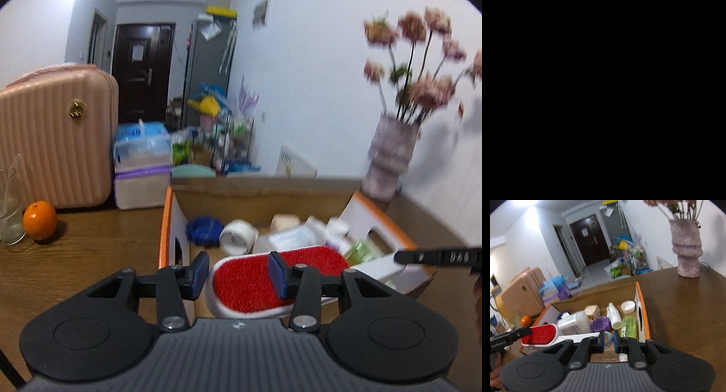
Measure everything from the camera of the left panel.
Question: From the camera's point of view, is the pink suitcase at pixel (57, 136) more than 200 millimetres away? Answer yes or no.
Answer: Yes.

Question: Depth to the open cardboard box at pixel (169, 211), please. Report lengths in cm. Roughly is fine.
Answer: That's 25 centimetres.

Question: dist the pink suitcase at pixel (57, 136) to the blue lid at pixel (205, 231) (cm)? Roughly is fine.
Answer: Around 27 centimetres, point to point.

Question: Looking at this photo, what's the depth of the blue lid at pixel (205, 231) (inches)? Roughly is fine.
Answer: It's about 12 inches away.

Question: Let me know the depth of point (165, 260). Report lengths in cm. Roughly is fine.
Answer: The depth is 18 centimetres.

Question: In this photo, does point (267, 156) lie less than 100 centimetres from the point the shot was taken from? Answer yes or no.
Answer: No.

